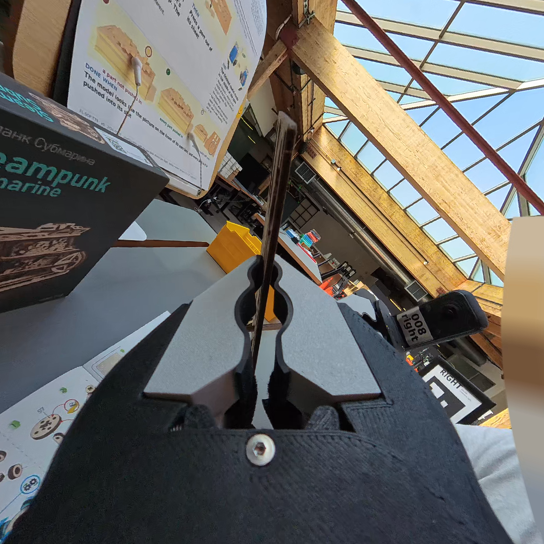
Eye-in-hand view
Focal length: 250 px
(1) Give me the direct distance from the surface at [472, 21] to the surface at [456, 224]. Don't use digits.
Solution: Three hundred thirty-six centimetres.
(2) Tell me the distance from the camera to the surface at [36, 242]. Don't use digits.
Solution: Sixteen centimetres.
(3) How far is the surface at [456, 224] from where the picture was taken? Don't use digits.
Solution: Four hundred sixteen centimetres.
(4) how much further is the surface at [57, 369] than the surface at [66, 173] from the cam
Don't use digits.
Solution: Six centimetres.
